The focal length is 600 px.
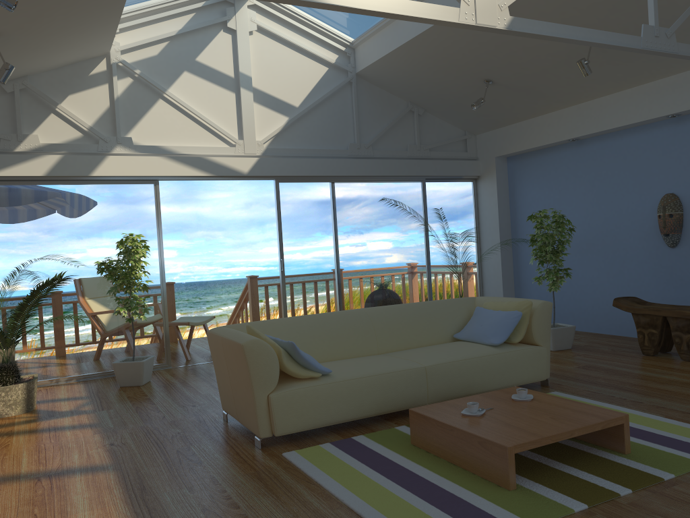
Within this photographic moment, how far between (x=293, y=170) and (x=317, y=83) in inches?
44.2

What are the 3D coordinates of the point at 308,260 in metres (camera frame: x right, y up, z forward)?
(-0.42, -0.02, 6.98)

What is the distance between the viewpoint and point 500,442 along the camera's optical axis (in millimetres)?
2715

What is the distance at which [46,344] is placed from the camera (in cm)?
577

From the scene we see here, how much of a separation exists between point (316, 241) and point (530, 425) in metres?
4.40

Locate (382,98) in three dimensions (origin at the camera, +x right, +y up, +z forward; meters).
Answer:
(0.47, 2.01, 7.49)

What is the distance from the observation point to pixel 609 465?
9.44 ft

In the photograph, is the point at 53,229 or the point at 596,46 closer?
the point at 596,46

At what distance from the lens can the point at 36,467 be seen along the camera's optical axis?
3.41 m

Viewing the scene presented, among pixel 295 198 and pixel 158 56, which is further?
pixel 295 198

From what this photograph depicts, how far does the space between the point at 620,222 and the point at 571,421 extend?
4.10 meters

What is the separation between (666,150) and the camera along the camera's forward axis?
5.89 m

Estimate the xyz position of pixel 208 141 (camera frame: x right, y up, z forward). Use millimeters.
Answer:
(-1482, 1270, 6490)

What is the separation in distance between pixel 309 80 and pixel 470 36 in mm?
2036

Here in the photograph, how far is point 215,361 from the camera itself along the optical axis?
4096 mm

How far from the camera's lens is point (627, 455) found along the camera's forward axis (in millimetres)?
2987

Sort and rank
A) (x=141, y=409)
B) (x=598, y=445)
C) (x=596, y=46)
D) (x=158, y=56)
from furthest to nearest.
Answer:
(x=158, y=56) → (x=141, y=409) → (x=596, y=46) → (x=598, y=445)

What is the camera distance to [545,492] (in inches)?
103

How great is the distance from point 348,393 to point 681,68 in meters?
4.35

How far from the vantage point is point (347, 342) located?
439 cm

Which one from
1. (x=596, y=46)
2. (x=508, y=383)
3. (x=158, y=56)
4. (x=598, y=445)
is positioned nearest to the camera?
(x=598, y=445)

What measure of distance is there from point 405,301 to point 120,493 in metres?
5.03
